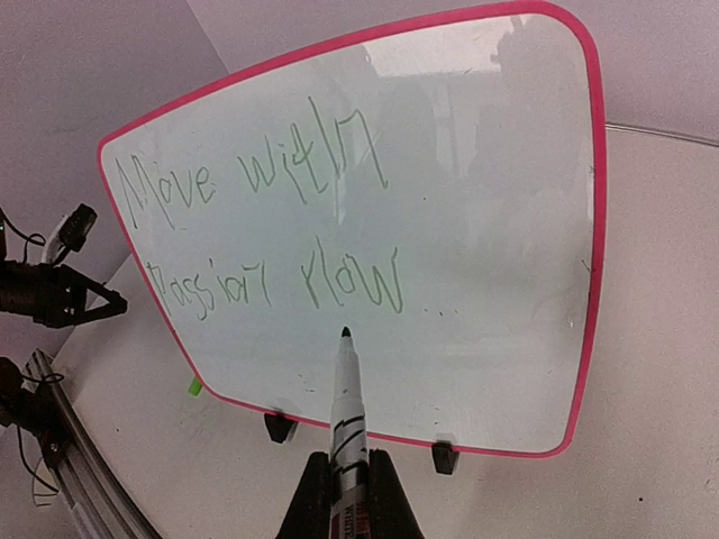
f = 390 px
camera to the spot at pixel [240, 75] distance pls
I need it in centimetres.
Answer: Close to 17.5 cm.
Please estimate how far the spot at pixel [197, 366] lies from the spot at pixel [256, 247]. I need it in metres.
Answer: Approximately 0.197 m.
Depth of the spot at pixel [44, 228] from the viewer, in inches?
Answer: It's 22.5 in away.
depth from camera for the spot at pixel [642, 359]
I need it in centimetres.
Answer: I'd say 26.5 cm.
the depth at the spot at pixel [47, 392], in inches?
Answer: Looks like 20.0 in.
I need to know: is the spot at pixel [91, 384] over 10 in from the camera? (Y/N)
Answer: Y
